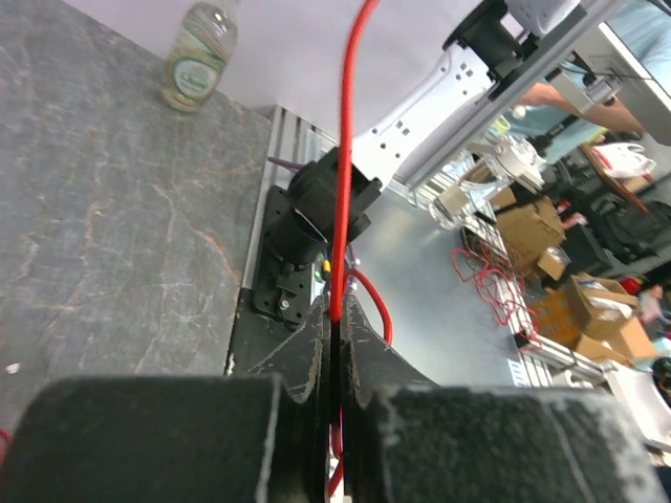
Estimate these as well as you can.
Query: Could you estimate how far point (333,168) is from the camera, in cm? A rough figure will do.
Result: The depth is 40 centimetres.
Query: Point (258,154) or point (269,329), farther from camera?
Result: Point (258,154).
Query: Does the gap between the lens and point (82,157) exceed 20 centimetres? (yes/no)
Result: Yes
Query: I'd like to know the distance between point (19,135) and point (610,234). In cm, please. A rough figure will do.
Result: About 396 centimetres, straight-line.
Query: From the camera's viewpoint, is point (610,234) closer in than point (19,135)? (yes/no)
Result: No
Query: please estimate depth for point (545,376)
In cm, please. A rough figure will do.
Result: I'd estimate 72 centimetres.
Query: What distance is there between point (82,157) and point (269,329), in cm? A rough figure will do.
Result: That's roughly 26 centimetres.
